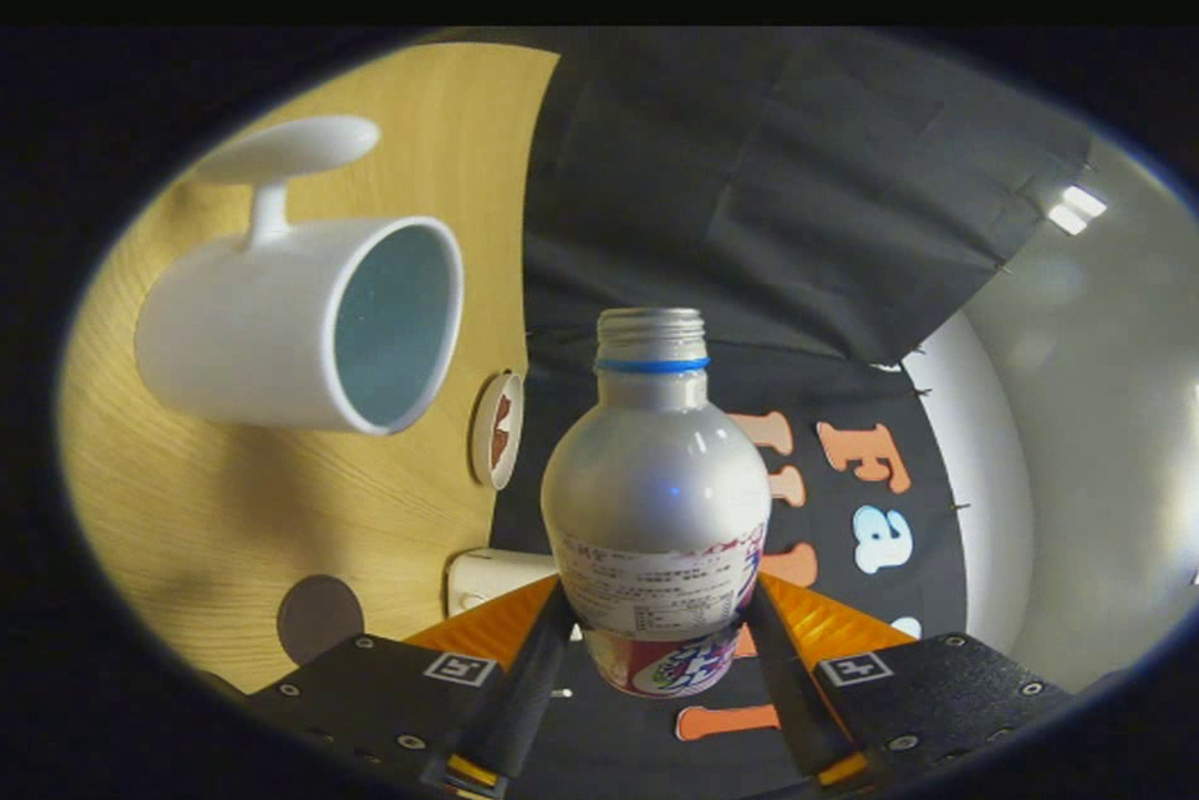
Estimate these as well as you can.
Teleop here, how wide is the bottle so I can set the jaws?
Roughly 59 mm.
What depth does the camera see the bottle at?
It's about 93 mm away.
